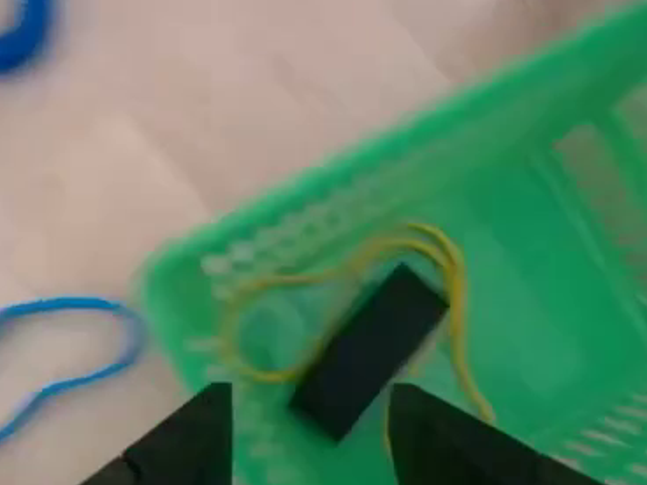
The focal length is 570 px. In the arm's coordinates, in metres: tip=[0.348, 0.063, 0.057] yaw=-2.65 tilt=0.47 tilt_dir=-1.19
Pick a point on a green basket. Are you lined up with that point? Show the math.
Green basket: at (619, 227)
Where the gripper would land: (287, 396)
Error right in the picture ≈ 0.108 m
Error up in the picture ≈ 0.053 m
Picture right, in the arm's axes = (cos(yaw), sin(yaw)) = (cos(-2.65), sin(-2.65)) = (-0.882, -0.472)
Picture up, in the arm's axes = (-sin(yaw), cos(yaw)) = (0.472, -0.882)
Move = error right × picture right + error up × picture up = 0.108 × (-0.882, -0.472) + 0.053 × (0.472, -0.882) = (-0.070, -0.098) m
Goal = tip + move = (0.348, 0.063) + (-0.070, -0.098) = (0.278, -0.035) m
Length of the move = √((-0.070)² + (-0.098)²) = 0.120 m
Lined up (within 0.02 m)? 0.120 ≥ 0.02, so no
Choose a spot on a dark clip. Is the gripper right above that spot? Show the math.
Dark clip: at (368, 348)
Where the gripper would land: (287, 396)
Error right in the picture ≈ 0.025 m
Error up in the picture ≈ 0.014 m
Picture right, in the arm's axes = (cos(yaw), sin(yaw)) = (cos(-2.65), sin(-2.65)) = (-0.882, -0.472)
Picture up, in the arm's axes = (-sin(yaw), cos(yaw)) = (0.472, -0.882)
Move = error right × picture right + error up × picture up = 0.025 × (-0.882, -0.472) + 0.014 × (0.472, -0.882) = (-0.015, -0.024) m
Goal = tip + move = (0.348, 0.063) + (-0.015, -0.024) = (0.333, 0.039) m
Length of the move = √((-0.015)² + (-0.024)²) = 0.028 m
Lined up (within 0.02 m)? 0.028 ≥ 0.02, so no
